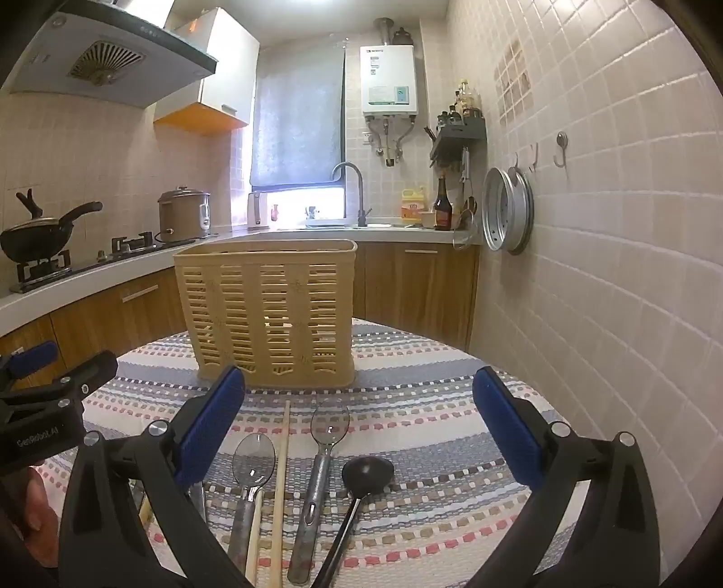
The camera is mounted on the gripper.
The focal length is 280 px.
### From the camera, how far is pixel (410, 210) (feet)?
5.4 ft, roughly.

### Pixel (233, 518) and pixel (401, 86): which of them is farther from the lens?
Pixel (401, 86) is the farther one.

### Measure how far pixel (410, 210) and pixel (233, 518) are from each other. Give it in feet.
Somewhere around 5.5 ft.

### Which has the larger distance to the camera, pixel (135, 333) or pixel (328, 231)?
Pixel (328, 231) is the more distant one.

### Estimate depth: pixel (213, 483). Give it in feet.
Approximately 0.5 ft.

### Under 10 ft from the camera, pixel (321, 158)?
yep

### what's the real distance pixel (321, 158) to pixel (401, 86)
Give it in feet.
approx 2.4 ft

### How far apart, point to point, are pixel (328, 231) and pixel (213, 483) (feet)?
3.8 ft

